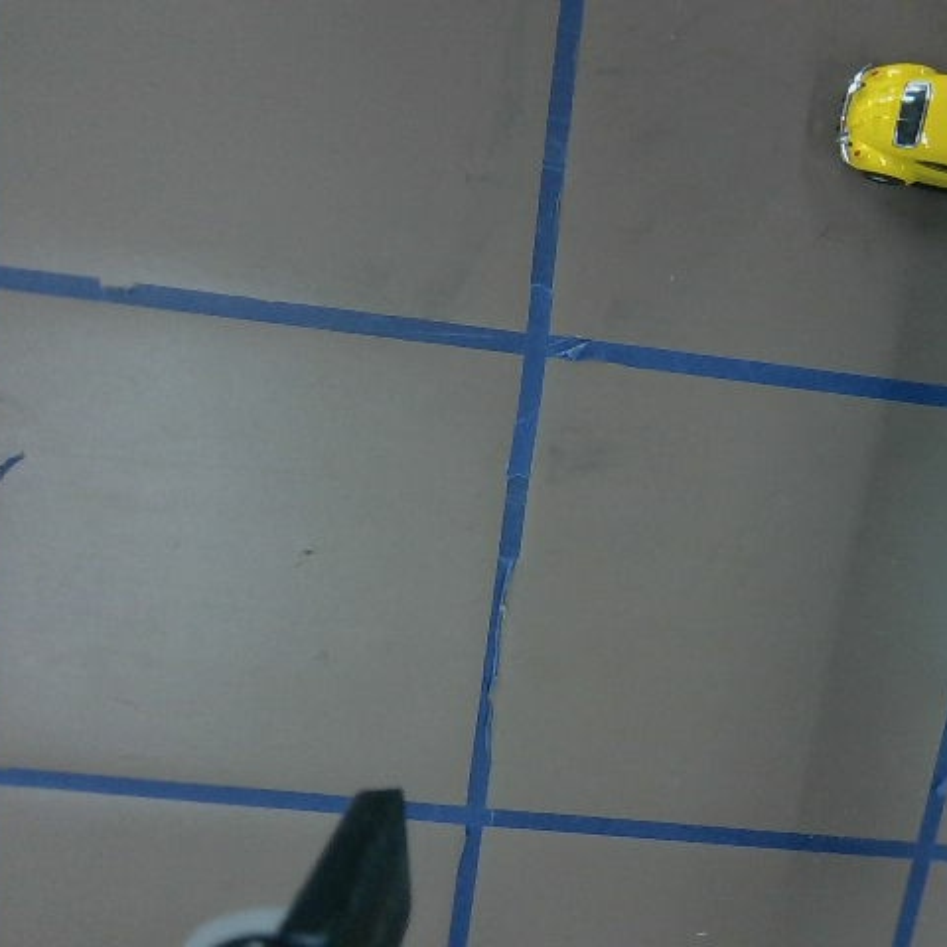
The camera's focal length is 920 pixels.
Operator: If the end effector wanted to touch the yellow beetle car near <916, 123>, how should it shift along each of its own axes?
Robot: 11.3 centimetres right; 17.7 centimetres up; 23.8 centimetres forward.
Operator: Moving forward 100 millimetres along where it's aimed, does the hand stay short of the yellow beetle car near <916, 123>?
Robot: Yes.
